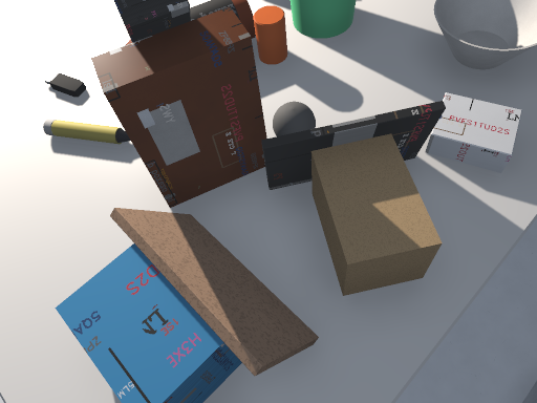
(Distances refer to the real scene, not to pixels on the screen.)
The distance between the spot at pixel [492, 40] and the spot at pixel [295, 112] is 24.0 centimetres.
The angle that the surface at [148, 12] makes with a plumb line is 56 deg.
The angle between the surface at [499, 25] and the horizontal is 58 deg.
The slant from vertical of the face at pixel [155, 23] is 33 deg.
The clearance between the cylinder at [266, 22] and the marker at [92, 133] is 15.9 centimetres.
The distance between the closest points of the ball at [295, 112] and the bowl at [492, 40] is 14.6 centimetres.
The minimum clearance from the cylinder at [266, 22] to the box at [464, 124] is 17.1 centimetres.
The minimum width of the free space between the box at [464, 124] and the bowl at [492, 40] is 4.5 centimetres.
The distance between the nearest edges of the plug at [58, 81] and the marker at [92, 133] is 4.2 centimetres.
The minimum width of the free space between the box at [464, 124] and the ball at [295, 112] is 10.0 centimetres.
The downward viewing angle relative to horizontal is 58 deg.
